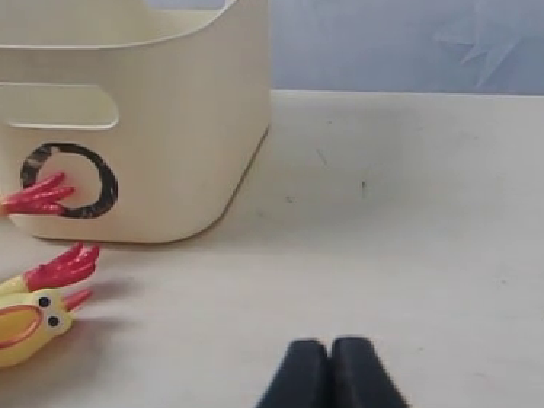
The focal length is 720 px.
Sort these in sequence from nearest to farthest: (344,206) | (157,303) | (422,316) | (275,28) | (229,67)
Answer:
(422,316) < (157,303) < (229,67) < (344,206) < (275,28)

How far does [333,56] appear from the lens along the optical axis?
805 millimetres

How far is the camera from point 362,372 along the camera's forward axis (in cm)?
10.1

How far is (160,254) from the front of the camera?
48.1 cm

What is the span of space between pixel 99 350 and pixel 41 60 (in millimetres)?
163

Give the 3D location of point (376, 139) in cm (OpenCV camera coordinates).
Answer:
(8.8, -5.5, 59.8)

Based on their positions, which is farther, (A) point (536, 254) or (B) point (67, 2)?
(B) point (67, 2)

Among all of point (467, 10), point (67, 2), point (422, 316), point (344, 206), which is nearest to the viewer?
point (422, 316)

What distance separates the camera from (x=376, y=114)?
64.0 cm

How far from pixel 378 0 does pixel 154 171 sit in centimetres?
40.9

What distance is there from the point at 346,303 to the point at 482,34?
1.436ft

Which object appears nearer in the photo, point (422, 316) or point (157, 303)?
point (422, 316)

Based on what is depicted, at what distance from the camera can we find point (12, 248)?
50.5 cm

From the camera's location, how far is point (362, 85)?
81.3cm

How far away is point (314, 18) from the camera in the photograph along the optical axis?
0.788 meters

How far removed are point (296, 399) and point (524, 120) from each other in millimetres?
560

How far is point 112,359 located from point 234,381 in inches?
2.82

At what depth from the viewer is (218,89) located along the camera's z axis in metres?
0.462

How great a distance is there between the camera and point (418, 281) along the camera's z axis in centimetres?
42.9

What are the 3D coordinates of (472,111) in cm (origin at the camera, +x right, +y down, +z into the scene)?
(17.8, -8.2, 62.6)

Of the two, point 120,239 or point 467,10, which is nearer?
point 120,239

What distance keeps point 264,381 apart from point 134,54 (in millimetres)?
190

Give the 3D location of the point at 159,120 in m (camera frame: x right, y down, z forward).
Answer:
(-0.066, -0.049, 0.430)
